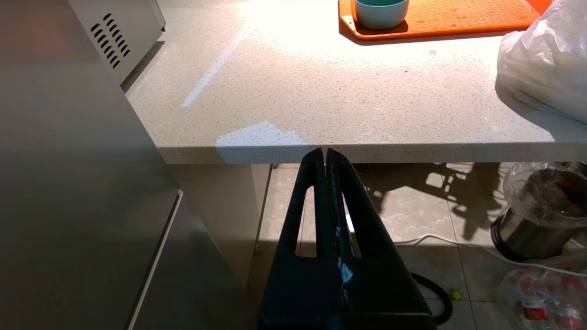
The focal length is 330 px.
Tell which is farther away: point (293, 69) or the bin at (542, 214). the bin at (542, 214)
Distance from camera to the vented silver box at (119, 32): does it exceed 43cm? yes
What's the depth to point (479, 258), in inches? approximately 44.1in
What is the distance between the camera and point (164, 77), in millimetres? approximately 707mm
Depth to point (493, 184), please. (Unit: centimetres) approximately 132.2cm
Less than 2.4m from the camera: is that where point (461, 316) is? yes
